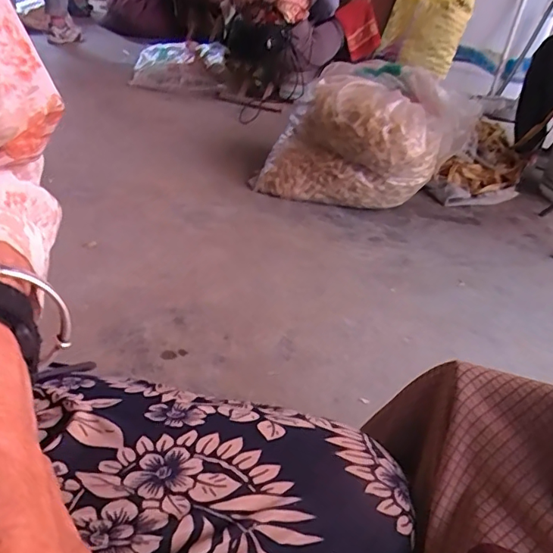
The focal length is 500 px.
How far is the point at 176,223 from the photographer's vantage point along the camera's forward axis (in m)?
1.26

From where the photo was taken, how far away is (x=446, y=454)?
26.6 centimetres

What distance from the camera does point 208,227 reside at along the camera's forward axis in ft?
4.01

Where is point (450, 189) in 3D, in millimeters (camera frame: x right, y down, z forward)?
(525, -264, 1510)

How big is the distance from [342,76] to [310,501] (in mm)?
1333

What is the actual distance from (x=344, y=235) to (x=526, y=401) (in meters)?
1.00

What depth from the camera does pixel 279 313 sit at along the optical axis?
0.94m

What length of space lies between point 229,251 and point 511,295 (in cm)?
64.9

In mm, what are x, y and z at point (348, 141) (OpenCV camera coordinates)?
(187, -354, 1308)

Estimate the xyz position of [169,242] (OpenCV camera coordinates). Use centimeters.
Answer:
(-27.0, -8.7, 126.1)

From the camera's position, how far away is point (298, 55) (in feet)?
6.77

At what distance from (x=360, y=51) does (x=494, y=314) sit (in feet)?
5.46

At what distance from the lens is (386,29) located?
2.36 meters

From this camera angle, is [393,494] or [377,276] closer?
[393,494]

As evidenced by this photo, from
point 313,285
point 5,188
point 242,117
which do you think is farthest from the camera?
point 242,117

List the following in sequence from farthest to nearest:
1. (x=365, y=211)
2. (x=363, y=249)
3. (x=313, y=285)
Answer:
(x=365, y=211) → (x=363, y=249) → (x=313, y=285)

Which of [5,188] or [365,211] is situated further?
[365,211]

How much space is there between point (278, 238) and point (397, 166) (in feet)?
1.29

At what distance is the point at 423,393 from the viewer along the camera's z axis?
0.32 m

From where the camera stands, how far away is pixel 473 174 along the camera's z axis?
1670 mm

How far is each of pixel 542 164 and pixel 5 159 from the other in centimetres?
208.1

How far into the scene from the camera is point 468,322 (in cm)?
108.2

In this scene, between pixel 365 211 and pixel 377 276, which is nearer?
pixel 377 276
